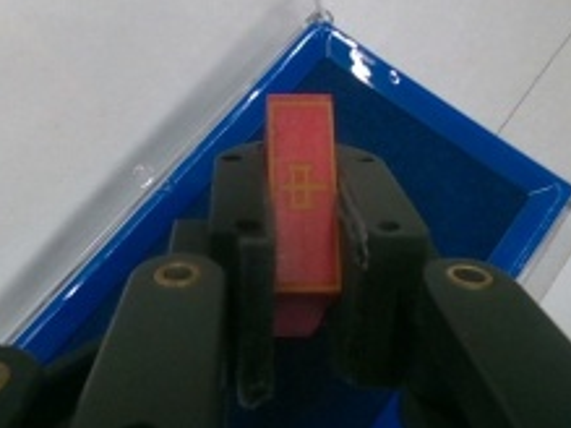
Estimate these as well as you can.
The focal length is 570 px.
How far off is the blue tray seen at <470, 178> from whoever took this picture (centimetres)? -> It's 14.9 cm away.
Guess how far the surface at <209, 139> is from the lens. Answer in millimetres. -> I'd estimate 144 mm.
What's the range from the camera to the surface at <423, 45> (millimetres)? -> 181 mm or so.
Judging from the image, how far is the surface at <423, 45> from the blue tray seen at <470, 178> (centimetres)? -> About 5.4 cm.
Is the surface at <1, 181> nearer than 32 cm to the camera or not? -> Yes.
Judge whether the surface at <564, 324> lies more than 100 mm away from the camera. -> Yes.
